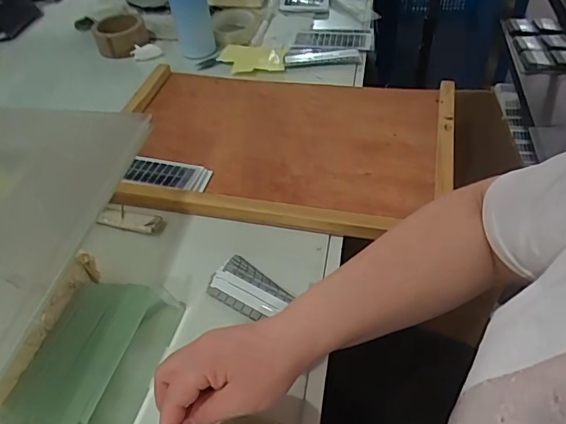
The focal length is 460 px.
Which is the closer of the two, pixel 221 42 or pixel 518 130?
pixel 221 42

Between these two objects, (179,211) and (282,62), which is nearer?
(179,211)

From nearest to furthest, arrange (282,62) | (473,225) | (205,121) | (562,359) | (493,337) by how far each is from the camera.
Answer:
(562,359) → (493,337) → (473,225) → (205,121) → (282,62)

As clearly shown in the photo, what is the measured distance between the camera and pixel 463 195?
40.0 centimetres

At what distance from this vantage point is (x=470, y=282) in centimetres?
38.3

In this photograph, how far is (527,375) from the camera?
0.264 m

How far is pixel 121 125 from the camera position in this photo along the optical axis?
1.694 ft

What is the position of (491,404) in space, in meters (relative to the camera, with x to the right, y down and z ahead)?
(0.125, 0.116, 0.277)

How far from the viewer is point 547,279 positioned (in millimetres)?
293

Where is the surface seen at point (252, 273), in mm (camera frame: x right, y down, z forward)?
(-33, 66, 495)

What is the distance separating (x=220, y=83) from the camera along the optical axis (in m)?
0.758

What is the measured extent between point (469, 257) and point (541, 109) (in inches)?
45.94

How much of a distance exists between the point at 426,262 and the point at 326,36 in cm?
60.1

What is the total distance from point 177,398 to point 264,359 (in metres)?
0.068

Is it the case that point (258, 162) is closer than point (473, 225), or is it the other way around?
point (473, 225)

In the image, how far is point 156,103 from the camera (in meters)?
0.723

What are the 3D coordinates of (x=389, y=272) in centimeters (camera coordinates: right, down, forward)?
(8.3, 4.7, 35.8)

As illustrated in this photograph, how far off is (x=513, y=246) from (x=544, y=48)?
52.37 inches

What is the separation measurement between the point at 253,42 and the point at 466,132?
1.623 feet

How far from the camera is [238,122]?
681 millimetres

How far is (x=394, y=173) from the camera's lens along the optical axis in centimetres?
58.6

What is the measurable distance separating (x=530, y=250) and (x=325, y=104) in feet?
1.418

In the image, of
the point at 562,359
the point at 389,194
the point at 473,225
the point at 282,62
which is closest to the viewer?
the point at 562,359
